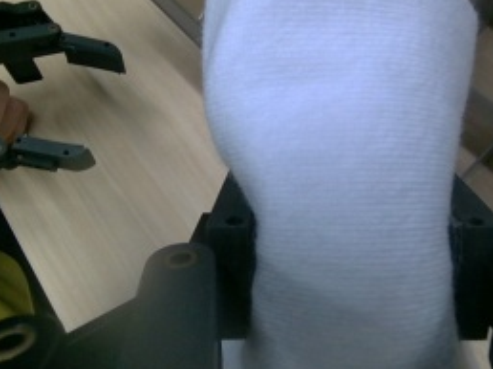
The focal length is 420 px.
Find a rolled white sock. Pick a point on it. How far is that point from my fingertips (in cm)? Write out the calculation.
Where the fingertips would meet: pixel (332, 188), depth ≈ 11.2 cm
Rolled white sock: pixel (339, 127), depth ≈ 7.1 cm
Ahead = object depth - fingertip depth = 7.1 - 11.2 = -4.1 cm
Right of the fingertips ≈ -0.2 cm
Down from the fingertips ≈ -1.3 cm
Straight-line distance = √(ahead² + right² + down²) = √((-4.1)² + (-0.2)² + (-1.3)²) = 4.3 cm
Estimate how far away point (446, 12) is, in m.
0.08
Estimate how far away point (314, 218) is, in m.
0.07
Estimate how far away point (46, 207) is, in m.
0.31
